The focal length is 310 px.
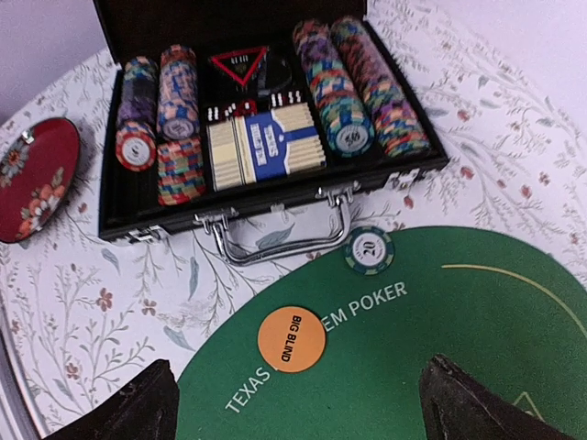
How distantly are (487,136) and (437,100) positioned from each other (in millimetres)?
68

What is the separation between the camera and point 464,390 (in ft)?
0.22

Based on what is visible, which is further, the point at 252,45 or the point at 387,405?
the point at 252,45

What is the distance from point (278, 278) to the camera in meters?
0.24

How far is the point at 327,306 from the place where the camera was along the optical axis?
0.23 metres

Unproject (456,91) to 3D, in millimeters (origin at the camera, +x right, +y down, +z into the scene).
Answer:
(185, -146, 307)

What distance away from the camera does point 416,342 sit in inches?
8.40

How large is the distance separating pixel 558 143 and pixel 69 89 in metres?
0.64

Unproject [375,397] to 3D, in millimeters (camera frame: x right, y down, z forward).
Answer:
(59, 132, 199)

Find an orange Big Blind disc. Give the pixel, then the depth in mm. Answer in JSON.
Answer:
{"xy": [291, 339], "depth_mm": 214}

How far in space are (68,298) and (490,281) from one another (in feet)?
1.23

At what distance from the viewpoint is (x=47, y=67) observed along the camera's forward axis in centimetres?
33.4

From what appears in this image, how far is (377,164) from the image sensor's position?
9.06 inches

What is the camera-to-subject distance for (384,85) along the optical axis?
24.9 centimetres

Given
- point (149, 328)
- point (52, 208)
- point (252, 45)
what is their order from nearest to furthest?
1. point (149, 328)
2. point (52, 208)
3. point (252, 45)

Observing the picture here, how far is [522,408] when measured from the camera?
18.5 centimetres

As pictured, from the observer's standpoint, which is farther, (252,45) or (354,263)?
(252,45)

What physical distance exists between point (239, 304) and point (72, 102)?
0.34m
